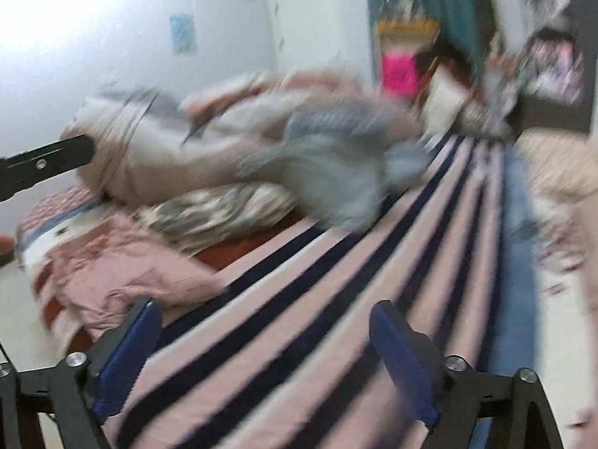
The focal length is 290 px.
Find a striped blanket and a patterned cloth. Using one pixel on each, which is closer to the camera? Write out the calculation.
Striped blanket: pixel (317, 325), depth ≈ 33.3 cm
Patterned cloth: pixel (213, 212), depth ≈ 52.8 cm
Compare the depths: 33.3 < 52.8
Answer: striped blanket
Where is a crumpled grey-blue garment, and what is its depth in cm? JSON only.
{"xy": [330, 170], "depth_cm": 53.6}
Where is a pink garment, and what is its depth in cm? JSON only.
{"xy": [128, 264], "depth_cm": 38.7}
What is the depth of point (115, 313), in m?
0.311
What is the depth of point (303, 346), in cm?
30.8
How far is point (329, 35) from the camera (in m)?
2.734
